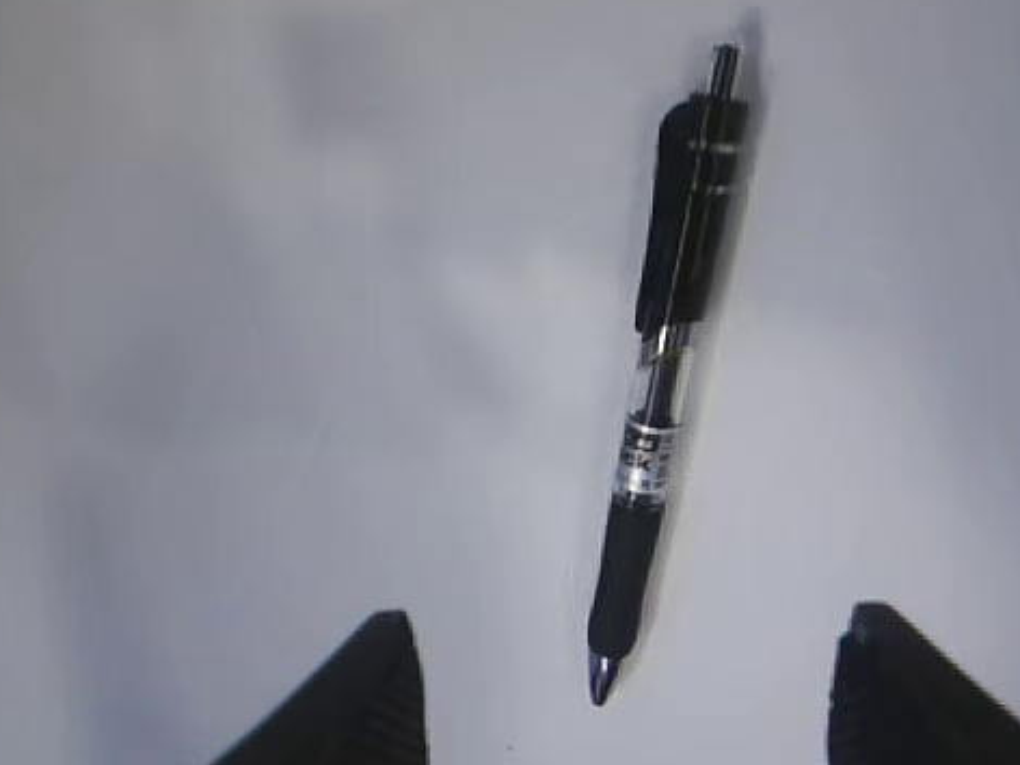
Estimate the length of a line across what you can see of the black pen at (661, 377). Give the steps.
True span ≈ 14.2 cm
Edge pixels: (612, 686), (714, 50)
Span in the image = √((714 - 612)² + (686 - 50)²) = 644 px
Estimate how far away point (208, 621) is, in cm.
30.3
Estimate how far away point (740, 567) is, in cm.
23.3
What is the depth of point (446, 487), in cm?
25.6
